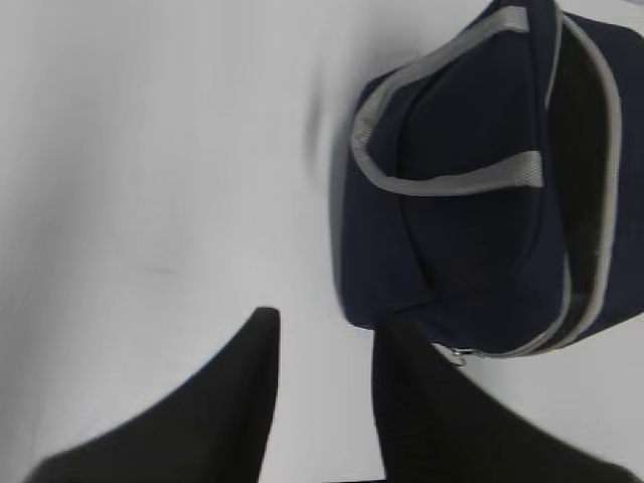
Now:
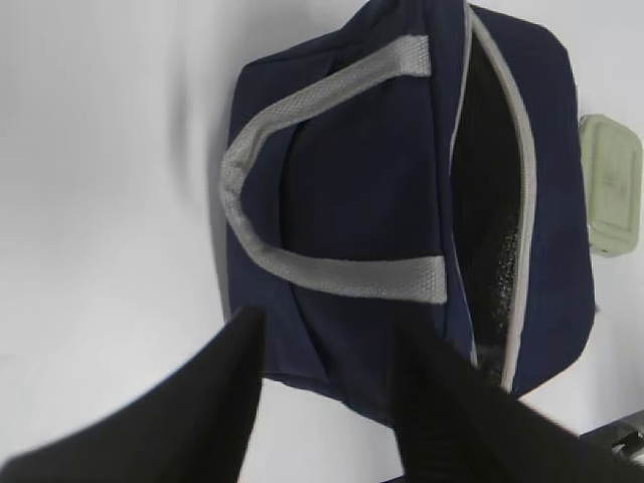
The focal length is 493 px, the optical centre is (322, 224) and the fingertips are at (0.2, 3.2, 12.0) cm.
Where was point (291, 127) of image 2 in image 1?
[413, 86]
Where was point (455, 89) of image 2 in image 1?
[550, 42]
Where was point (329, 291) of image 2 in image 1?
[438, 194]
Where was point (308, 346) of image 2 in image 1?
[414, 269]
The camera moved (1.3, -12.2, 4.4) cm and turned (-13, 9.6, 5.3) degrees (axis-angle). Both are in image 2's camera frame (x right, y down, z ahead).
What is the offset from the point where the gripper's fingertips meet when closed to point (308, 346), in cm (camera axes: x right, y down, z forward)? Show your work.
In image 1: (414, 269)
Lens distortion: small
Without the rotation = (414, 269) rotated by (13, -9.6, -5.3) degrees = (329, 152)
Disparity in y = 152 - 346 = -194 px
Pixels from centre = 152 - 224 = -72 px
Depth = (focal length * move down - pixels from centre * move ahead) / disparity = (493 * (-12.2) - (-72) * 4.4) / (-194) = (-6014.6 - (-316.8)) / (-194) = -5697.8 / (-194) = 29.4 cm
Right of the camera = (x - centre x) * depth / focal length = (308 - 322) * 29.4 / 493 = -0.8 cm
Down from the camera = (y - centre y) * depth / focal length = (346 - 224) * 29.4 / 493 = 7.3 cm
Offset = (right, down, depth) - fingertips = (-0.8, 7.3, 29.4) - (0.2, 3.2, 12.0) = (-1.0, 4.1, 17.4) cm
Between the fingers? no
